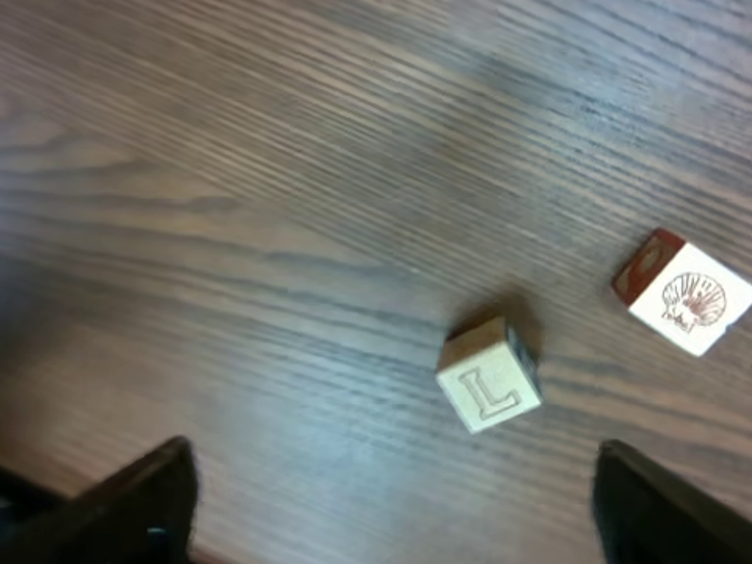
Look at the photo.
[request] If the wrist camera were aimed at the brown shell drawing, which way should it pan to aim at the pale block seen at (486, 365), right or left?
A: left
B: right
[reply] A: left
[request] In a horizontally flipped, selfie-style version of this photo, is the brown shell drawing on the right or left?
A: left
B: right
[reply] A: left
